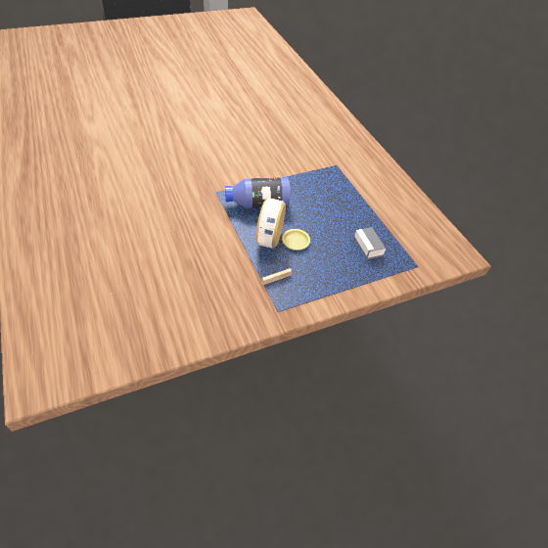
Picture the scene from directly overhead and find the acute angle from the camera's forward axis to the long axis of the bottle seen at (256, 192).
Approx. 78 deg
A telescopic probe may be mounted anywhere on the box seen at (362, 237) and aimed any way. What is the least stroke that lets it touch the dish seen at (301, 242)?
Approx. 87 mm
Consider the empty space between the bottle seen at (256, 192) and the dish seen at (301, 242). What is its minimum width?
Approx. 55 mm
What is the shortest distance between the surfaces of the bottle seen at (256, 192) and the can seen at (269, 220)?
Approx. 27 mm
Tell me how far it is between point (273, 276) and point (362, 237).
Approx. 188 mm
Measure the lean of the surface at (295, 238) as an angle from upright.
Approx. 87 deg
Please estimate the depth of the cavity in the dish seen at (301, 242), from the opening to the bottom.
Approx. 6 mm
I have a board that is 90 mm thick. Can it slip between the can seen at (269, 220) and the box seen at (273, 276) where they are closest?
Nope
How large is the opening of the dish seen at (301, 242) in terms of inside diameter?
Approx. 44 mm
